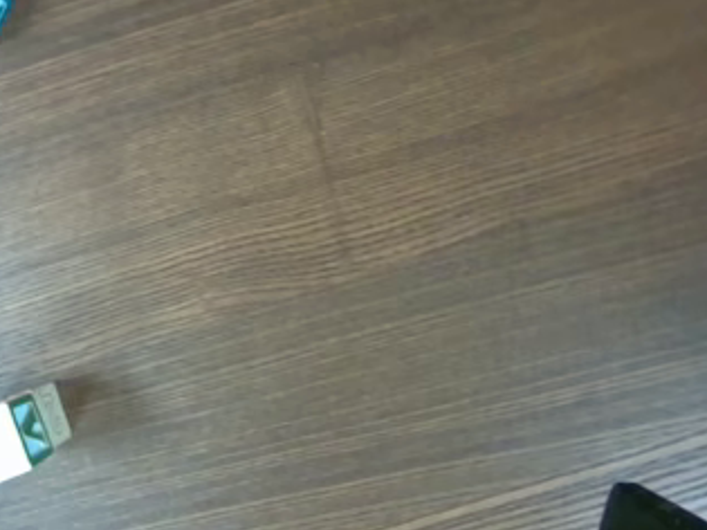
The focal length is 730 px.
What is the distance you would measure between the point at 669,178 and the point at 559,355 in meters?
0.099

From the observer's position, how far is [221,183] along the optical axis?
352mm

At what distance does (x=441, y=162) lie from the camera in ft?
1.181

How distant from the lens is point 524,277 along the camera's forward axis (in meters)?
0.361

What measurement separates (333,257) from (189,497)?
136 millimetres

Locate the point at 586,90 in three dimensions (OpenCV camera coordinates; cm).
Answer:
(11.0, -8.3, 36.6)

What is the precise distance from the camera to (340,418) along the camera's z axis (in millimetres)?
354

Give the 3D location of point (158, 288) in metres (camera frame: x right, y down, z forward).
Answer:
(-0.096, 0.012, 0.349)

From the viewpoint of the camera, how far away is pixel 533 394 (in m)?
0.361

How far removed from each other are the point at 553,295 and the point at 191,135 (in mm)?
190

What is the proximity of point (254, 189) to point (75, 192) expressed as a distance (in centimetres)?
9.0

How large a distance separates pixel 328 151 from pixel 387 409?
0.127 metres

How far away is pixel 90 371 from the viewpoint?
346 millimetres

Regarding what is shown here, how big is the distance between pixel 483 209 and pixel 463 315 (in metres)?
0.051

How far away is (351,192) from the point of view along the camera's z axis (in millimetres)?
357

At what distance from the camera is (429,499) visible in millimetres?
356

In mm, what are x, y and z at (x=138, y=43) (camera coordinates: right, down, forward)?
(-108, -111, 352)

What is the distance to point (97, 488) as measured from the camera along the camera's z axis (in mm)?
345
